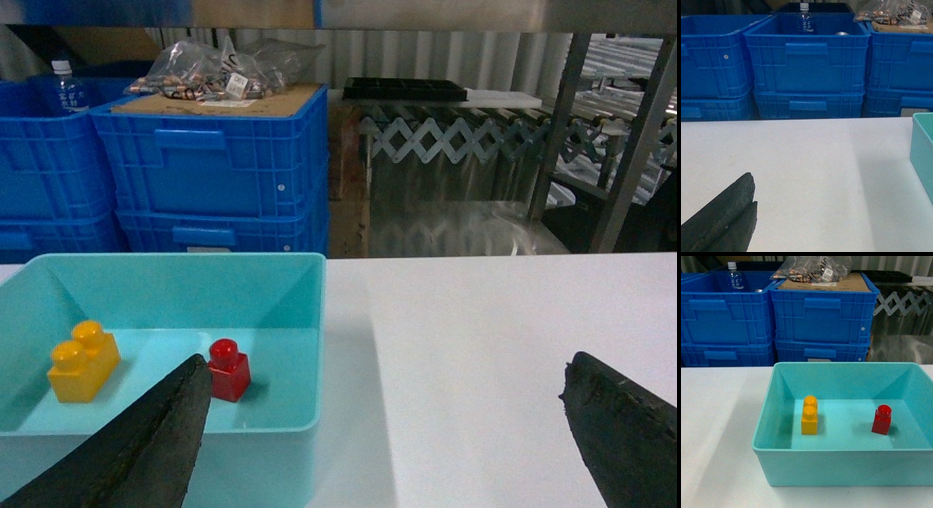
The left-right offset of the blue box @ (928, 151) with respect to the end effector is 6 inches right.
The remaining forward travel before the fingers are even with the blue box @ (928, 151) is 9 inches.
